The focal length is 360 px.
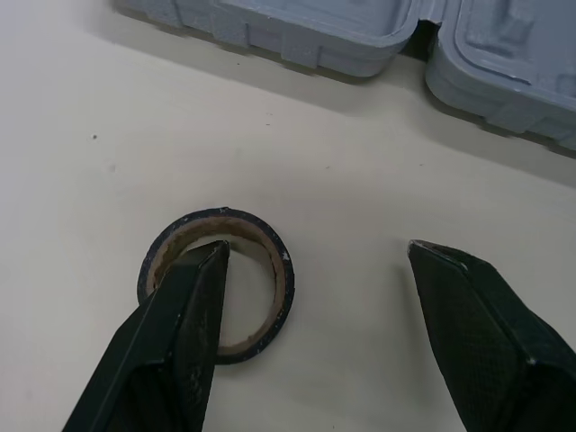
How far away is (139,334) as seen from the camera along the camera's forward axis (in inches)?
2.43

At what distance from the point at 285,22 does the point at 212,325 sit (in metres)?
0.089

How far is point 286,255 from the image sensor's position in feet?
0.314

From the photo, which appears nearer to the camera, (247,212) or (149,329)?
(149,329)

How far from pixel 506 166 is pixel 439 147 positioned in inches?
0.94

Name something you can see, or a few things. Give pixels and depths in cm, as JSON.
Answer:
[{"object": "tool case", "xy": [378, 40], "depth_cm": 10.7}, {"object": "tape roll", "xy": [278, 271], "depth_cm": 9.5}]

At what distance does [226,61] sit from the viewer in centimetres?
12.5

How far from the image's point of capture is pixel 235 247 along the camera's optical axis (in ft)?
0.347

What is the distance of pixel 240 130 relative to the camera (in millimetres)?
119

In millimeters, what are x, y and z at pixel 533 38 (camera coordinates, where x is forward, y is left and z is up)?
(127, -88, 65)

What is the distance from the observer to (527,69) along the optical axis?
0.125 metres

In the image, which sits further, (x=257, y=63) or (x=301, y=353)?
(x=257, y=63)

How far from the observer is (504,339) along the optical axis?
0.061 meters

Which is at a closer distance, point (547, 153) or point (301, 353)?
point (301, 353)

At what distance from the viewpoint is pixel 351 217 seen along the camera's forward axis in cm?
11.2

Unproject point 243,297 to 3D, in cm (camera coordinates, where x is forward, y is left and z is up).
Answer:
(10.1, 1.3, -2.3)

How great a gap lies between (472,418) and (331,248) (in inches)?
2.13

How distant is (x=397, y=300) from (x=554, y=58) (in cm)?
10.6
